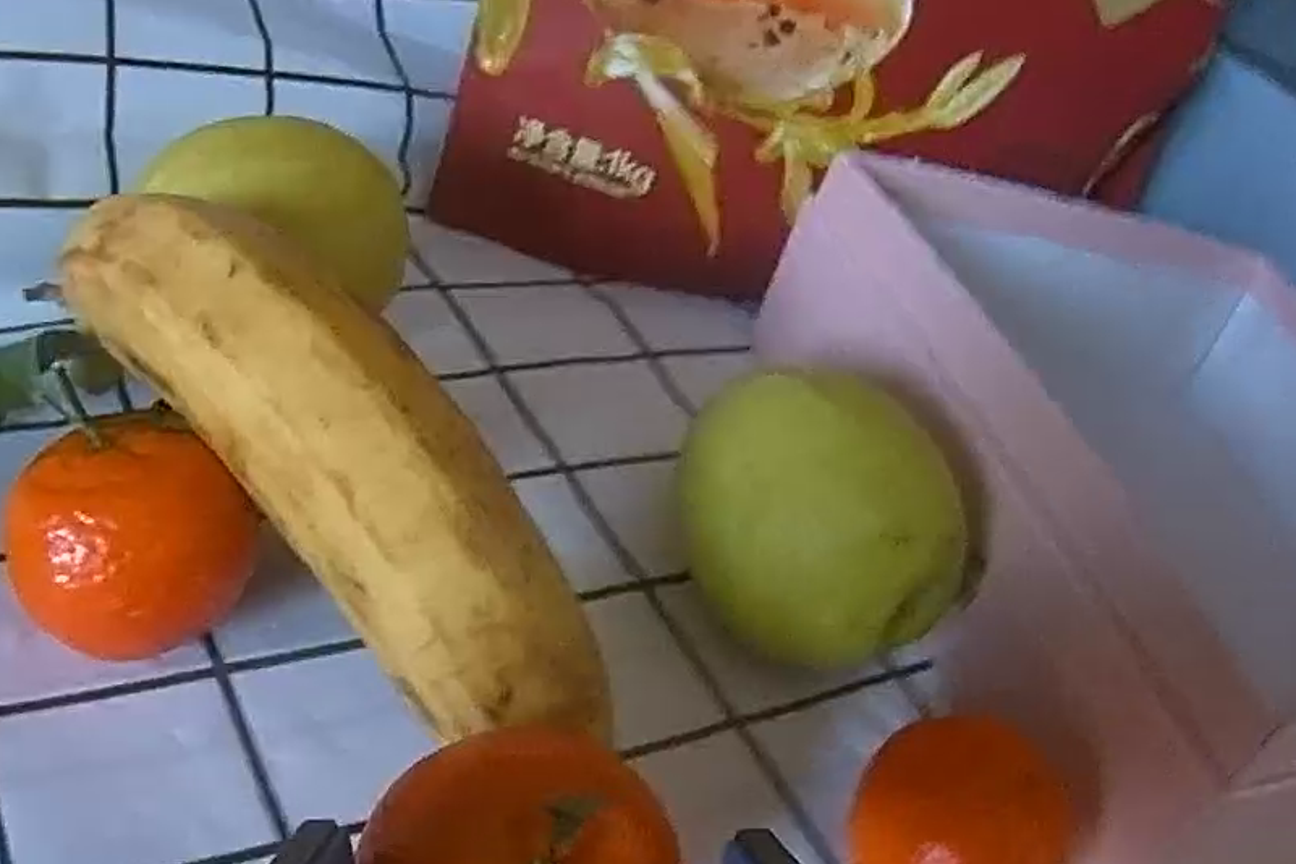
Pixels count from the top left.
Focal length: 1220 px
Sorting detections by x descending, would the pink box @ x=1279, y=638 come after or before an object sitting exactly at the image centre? before
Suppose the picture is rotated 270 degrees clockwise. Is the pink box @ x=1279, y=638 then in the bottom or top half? top
